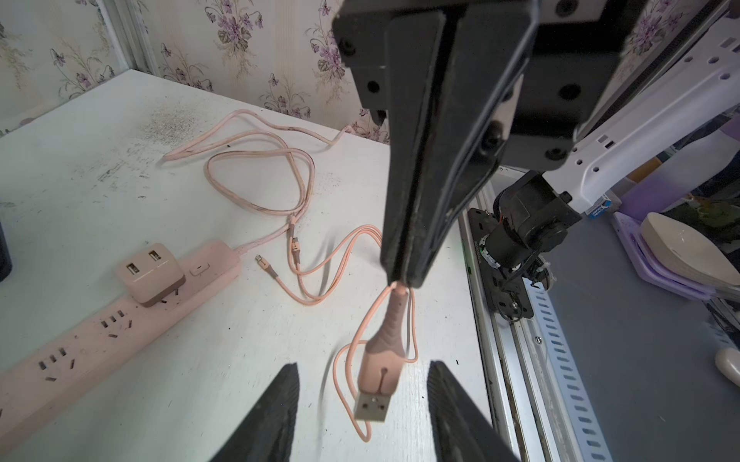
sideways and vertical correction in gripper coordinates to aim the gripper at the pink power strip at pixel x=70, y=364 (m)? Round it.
0.25m to the left / 0.10m down
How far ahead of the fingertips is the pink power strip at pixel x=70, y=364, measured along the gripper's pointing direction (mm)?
82mm
